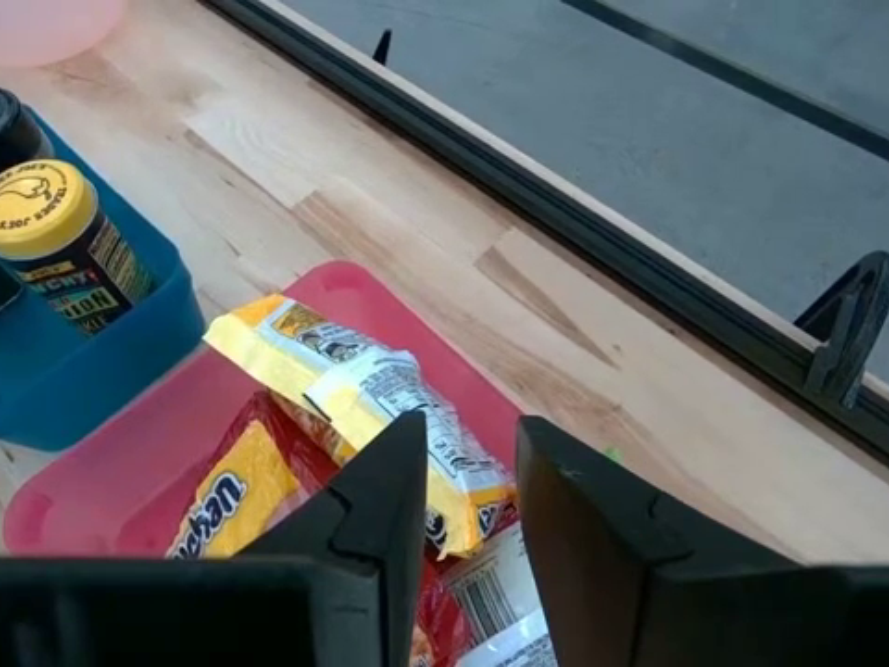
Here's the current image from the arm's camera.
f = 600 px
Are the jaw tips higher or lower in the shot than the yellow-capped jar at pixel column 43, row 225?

lower

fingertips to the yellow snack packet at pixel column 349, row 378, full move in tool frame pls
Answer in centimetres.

left by 3.4 cm / down by 2.8 cm / forward by 8.8 cm

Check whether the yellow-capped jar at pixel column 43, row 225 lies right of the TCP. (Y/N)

N

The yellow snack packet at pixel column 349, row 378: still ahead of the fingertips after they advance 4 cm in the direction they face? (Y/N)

Y

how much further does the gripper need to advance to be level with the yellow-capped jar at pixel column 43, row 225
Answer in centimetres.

15.6 cm

